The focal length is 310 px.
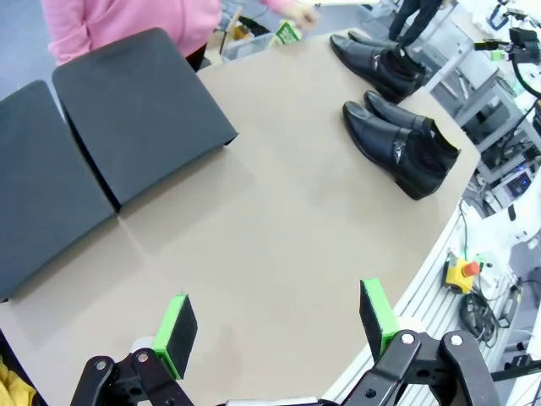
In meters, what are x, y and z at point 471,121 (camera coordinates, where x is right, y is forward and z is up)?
(1.797, 2.276, 0.773)

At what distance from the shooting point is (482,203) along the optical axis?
2178 millimetres

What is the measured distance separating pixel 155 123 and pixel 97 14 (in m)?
0.34

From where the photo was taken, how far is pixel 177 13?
0.56 metres

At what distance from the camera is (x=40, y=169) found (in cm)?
32.4

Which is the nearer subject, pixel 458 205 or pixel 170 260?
pixel 170 260

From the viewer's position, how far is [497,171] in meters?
2.20

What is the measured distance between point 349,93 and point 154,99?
48.7 cm

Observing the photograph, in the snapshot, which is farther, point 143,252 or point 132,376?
point 143,252

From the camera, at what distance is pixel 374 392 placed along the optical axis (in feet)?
0.23

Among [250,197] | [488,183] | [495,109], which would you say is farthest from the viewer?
[488,183]

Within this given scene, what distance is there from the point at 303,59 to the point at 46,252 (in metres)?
0.70

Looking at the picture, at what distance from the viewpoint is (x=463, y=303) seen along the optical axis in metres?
0.71

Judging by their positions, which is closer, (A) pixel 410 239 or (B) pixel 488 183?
(A) pixel 410 239

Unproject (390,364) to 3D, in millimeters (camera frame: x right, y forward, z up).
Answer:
(36, 80, -47)

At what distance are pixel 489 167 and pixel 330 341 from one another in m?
2.65

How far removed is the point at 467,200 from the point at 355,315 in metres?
2.20

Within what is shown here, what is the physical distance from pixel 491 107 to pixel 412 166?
2373 millimetres

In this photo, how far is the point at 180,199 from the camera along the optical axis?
0.47 metres

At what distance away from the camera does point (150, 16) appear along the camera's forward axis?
20.52 inches

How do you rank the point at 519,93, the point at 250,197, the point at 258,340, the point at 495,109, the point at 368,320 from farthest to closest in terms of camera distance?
the point at 495,109 > the point at 519,93 > the point at 250,197 > the point at 258,340 > the point at 368,320

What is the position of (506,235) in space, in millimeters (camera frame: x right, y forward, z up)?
(652, 671, -78)

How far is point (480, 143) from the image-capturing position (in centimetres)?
220.1
